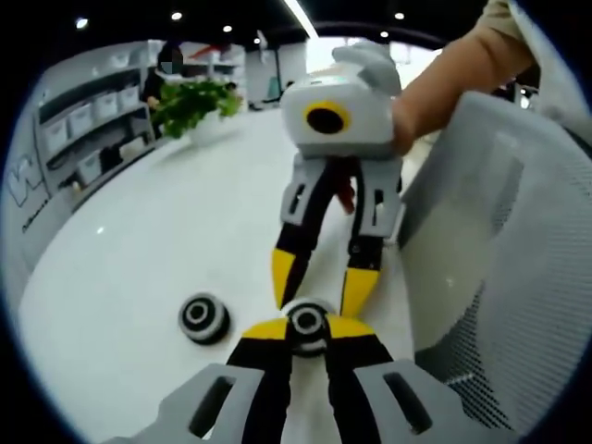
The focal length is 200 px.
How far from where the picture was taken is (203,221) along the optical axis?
25.5cm

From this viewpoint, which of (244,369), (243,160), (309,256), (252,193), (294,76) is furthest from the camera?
(294,76)

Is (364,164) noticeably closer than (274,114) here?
Yes

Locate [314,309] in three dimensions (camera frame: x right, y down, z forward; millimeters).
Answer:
(8, 57, 129)

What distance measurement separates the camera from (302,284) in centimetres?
17.0

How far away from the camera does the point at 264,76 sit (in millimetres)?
3506

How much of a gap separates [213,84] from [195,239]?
2.116 feet

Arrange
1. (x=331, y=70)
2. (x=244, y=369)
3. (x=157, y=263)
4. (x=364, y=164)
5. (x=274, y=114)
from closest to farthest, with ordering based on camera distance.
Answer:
1. (x=244, y=369)
2. (x=331, y=70)
3. (x=364, y=164)
4. (x=157, y=263)
5. (x=274, y=114)

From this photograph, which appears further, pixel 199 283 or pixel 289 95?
pixel 199 283

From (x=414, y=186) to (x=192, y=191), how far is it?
0.378m

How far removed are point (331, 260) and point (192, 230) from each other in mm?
189

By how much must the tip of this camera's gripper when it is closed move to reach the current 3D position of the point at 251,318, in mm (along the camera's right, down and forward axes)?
(-46, 16, 30)

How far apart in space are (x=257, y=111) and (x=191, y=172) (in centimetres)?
137.7

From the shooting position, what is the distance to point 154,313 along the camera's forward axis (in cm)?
14.3

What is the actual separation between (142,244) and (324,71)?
31.3cm

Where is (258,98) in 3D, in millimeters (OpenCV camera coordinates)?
(-1043, -3045, 3847)

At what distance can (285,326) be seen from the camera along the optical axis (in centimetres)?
10.0

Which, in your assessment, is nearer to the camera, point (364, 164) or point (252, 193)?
point (364, 164)

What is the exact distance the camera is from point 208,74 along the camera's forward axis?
2.206m

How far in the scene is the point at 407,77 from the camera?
10.192 feet

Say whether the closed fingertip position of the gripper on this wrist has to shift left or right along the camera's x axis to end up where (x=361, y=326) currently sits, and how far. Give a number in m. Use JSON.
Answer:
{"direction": "right", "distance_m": 0.026}

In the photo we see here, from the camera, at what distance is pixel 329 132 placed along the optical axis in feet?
0.381

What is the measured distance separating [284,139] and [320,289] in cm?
51.4

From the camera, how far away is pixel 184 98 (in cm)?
48.6

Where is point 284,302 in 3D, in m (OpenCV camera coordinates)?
(-0.014, 0.060, 0.147)

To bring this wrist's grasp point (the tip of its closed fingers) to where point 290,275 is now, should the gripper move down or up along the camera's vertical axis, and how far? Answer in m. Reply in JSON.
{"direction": "up", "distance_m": 0.022}

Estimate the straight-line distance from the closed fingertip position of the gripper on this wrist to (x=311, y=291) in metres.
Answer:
0.048
